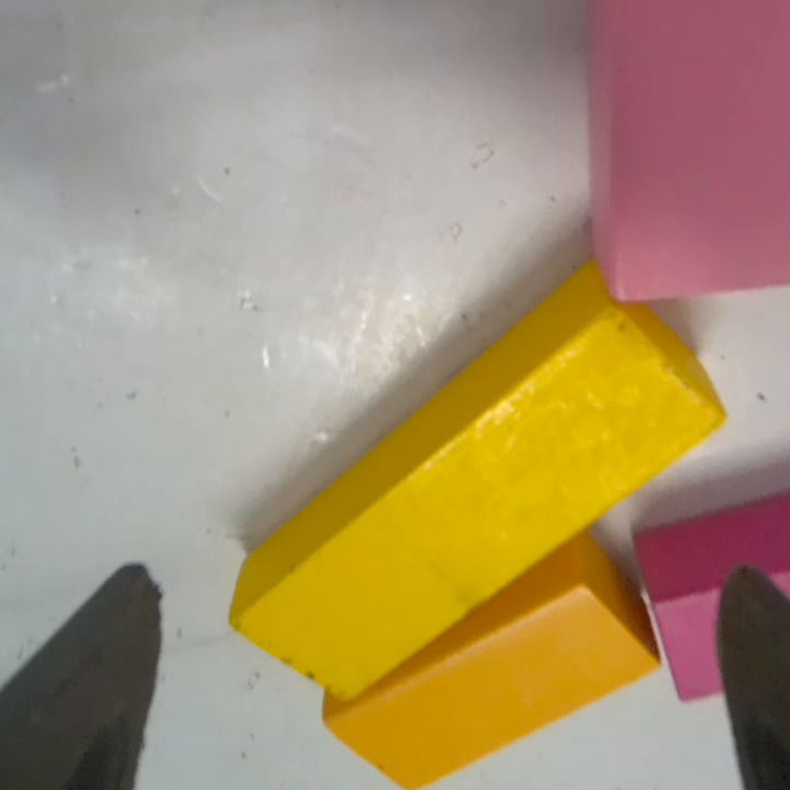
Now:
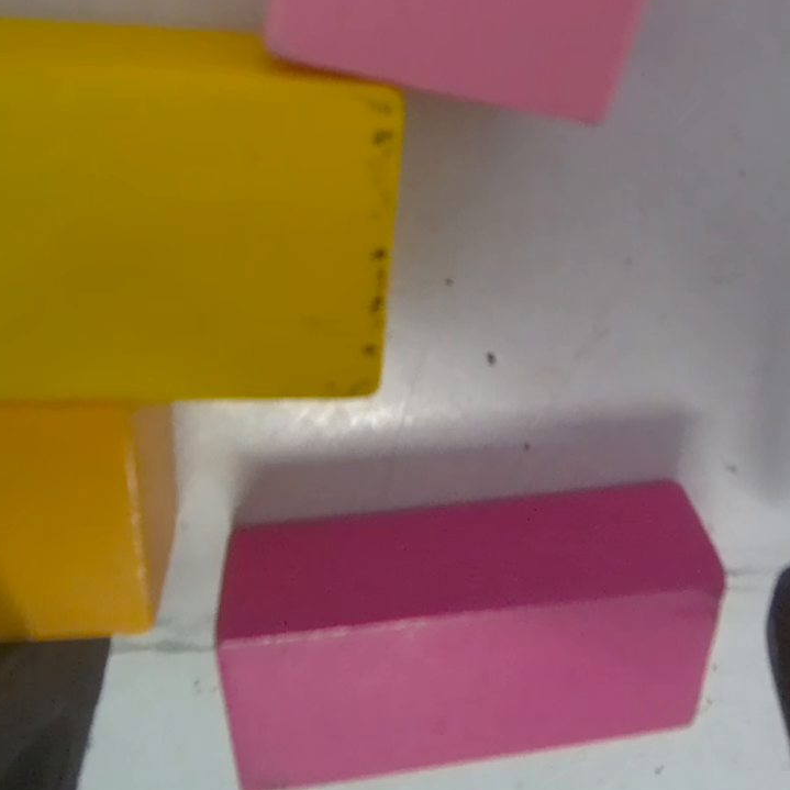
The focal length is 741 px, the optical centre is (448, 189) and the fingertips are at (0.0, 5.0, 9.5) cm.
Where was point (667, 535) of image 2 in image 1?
out of view
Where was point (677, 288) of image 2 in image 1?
out of view
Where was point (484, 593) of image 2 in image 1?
out of view
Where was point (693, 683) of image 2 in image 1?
out of view
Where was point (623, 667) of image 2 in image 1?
out of view
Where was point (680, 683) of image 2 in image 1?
out of view
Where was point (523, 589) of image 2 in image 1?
out of view
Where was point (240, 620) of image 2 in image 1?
[654, 593]
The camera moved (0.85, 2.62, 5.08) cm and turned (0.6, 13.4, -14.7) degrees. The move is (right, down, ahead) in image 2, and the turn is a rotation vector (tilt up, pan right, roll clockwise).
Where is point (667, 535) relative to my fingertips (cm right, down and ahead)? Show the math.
Match in image 1: out of view, so can't triangulate
Depth by eye ≈ 9.3 cm
Right of the camera ≈ 2.8 cm
Down from the camera ≈ 4.1 cm
Offset = (right, down, depth) - fingertips = (2.8, 4.1, 9.3) - (0.0, 5.0, 9.5) = (2.8, -0.9, -0.2) cm
Is that point where the fingertips would close? maybe
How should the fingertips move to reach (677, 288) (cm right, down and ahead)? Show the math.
Match in image 1: out of view, so can't triangulate
Depth by eye ≈ 8.7 cm
Right of the camera = (x - centre x) * depth / focal length = (677 - 448) * 8.7 / 741 = 2.7 cm
Down from the camera = (y - centre y) * depth / focal length = (288 - 189) * 8.7 / 741 = 1.2 cm
Offset = (right, down, depth) - fingertips = (2.7, 1.2, 8.7) - (0.0, 5.0, 9.5) = (2.7, -3.8, -0.8) cm
Is that point where the fingertips would close? no
